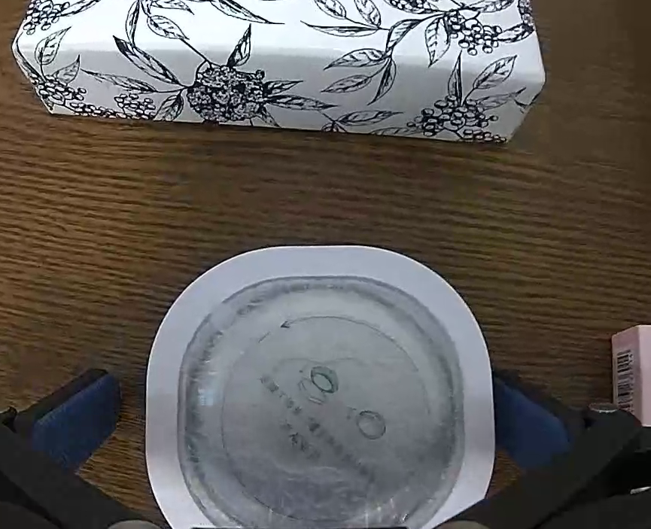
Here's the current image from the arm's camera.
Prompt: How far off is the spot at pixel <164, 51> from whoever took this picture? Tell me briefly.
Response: It's about 0.142 m away.

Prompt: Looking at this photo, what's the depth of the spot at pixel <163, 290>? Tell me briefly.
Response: Its depth is about 0.158 m.

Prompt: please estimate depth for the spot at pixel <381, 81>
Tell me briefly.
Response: Roughly 0.150 m from the viewpoint.

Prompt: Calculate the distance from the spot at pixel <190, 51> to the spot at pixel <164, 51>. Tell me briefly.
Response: They're about 0.008 m apart.

